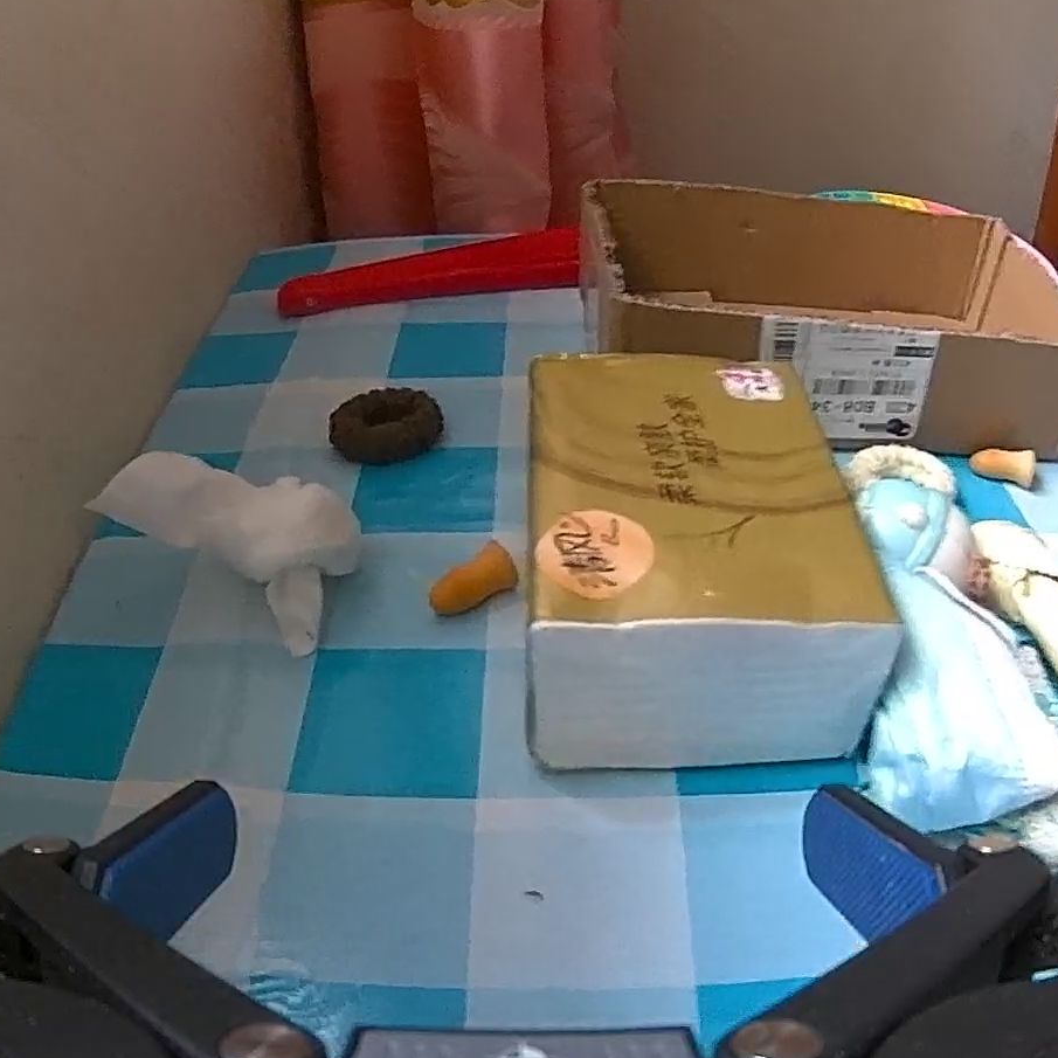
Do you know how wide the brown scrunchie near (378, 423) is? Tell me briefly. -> Best guess: 47 mm.
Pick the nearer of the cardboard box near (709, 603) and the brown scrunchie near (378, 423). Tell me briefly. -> Should be the cardboard box.
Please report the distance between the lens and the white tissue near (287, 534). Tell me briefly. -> Roughly 272 mm.
